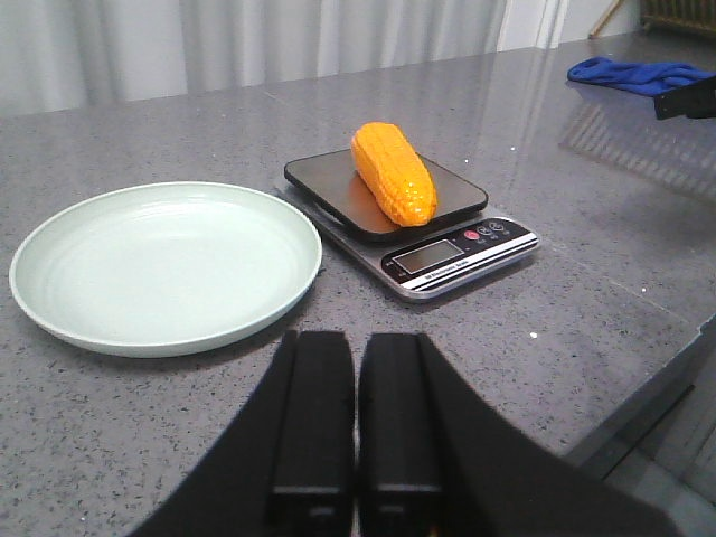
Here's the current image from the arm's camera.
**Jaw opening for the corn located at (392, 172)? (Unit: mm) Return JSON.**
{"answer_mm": 47}

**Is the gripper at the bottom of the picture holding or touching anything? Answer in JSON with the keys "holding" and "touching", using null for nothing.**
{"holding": null, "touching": null}

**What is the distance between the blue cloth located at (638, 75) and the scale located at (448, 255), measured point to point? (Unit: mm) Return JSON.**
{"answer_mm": 739}

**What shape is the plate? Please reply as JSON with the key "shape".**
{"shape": "round"}

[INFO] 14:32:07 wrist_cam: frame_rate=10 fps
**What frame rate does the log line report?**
10 fps

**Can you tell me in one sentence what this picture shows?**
A pale plate sits on a speckled grey countertop beside a small digital scale with an orange-yellow, corn-like object on it, with a blue cloth in the background and dark gripper fingers at the bottom edge.

